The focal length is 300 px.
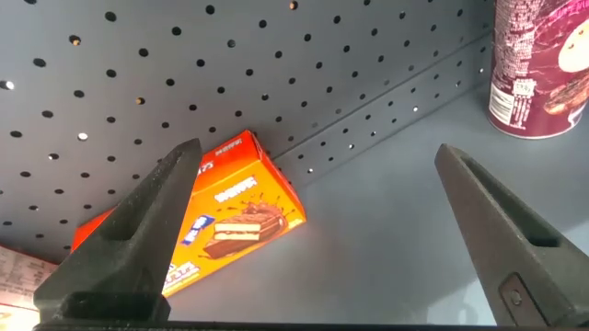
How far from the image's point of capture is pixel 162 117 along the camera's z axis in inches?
9.57

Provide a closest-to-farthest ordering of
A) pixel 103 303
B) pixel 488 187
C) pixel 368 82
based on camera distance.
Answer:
pixel 103 303
pixel 488 187
pixel 368 82

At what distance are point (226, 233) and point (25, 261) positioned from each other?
0.592ft

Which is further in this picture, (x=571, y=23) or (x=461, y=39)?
(x=461, y=39)

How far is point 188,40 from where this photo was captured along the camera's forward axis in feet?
0.70

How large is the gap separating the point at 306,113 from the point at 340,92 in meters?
0.04

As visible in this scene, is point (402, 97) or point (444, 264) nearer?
point (444, 264)

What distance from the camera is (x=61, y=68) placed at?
0.20m

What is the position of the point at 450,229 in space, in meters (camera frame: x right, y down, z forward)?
(0.121, 0.045, 0.234)

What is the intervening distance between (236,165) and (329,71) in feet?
0.38

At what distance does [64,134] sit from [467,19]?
1.147 ft

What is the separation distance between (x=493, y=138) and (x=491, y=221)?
0.23 meters

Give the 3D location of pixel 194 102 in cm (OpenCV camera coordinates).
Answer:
(-7.9, -5.5, 24.4)

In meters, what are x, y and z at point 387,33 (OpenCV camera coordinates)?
(0.080, -0.116, 0.256)

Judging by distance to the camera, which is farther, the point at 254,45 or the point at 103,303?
the point at 254,45

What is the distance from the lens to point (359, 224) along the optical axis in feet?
0.89

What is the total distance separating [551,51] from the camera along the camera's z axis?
0.707 ft

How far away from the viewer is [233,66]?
9.26 inches

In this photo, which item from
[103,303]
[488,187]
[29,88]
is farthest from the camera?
[29,88]

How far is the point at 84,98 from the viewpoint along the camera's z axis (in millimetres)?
216

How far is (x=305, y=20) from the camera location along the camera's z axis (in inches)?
9.04

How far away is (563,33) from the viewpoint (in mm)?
206

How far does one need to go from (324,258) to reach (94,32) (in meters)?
0.24
